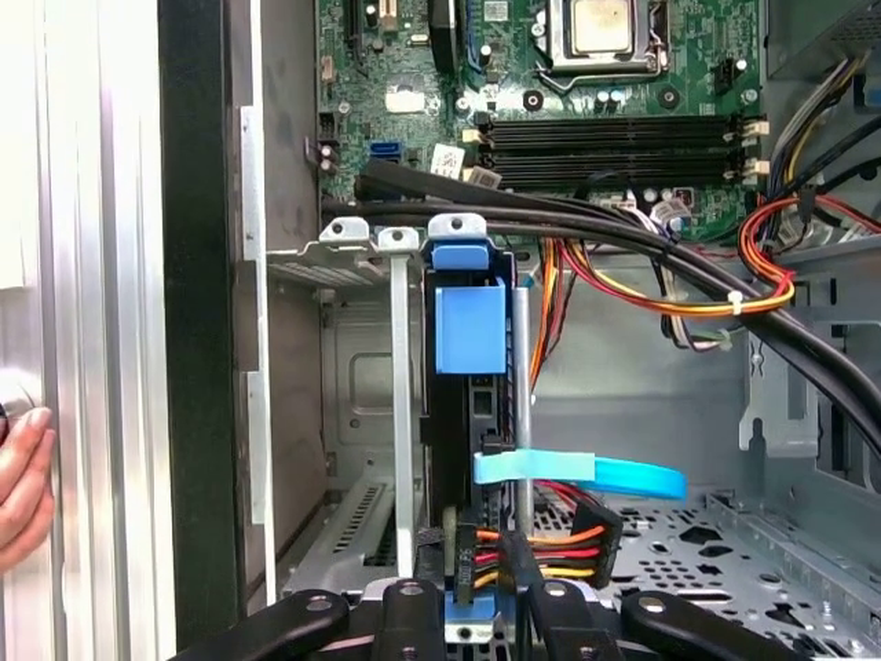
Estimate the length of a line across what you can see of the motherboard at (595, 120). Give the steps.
True size ~ 23.3 cm
Edge pixels: (320, 120), (752, 120)
Apparent size = 752 - 320 = 432 px
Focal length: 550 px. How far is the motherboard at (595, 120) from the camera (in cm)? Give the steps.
Distance = focal length * true size / apparent size = 550 * 23.3 / 432 = 29.7 cm
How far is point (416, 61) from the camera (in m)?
0.302
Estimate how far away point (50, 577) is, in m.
0.331
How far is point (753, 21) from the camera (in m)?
0.297
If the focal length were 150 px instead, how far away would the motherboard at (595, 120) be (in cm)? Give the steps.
Distance = focal length * true size / apparent size = 150 * 23.3 / 432 = 8.1 cm
